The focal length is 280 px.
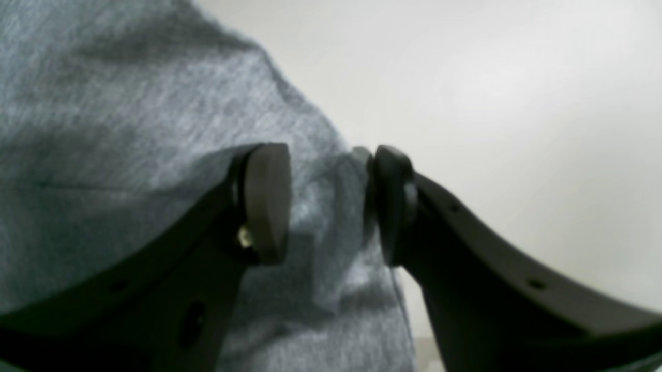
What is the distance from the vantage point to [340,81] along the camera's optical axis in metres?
0.113

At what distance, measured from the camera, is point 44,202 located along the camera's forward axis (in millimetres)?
105

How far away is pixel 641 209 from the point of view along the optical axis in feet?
0.439

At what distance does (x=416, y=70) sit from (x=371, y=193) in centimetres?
5.2

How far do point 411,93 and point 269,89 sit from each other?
0.189 ft

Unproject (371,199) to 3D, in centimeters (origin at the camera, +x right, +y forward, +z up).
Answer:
(1.6, 11.4, -0.5)

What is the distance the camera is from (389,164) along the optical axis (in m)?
0.095

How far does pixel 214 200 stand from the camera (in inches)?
3.33

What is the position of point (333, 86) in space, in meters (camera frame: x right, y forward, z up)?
(0.001, 0.113, 0.040)

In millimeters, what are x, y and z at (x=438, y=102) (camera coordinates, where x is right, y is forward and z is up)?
(44, 117, 35)

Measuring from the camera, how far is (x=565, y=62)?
11.4 centimetres

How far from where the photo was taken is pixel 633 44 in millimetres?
114

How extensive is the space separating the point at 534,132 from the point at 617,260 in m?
0.085

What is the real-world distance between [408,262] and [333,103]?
0.220 feet

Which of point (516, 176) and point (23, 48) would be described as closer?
point (23, 48)

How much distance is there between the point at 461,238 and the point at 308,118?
0.075 metres

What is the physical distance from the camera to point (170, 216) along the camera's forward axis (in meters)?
0.117

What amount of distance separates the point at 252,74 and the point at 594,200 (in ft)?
0.539

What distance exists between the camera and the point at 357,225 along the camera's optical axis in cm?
11.6
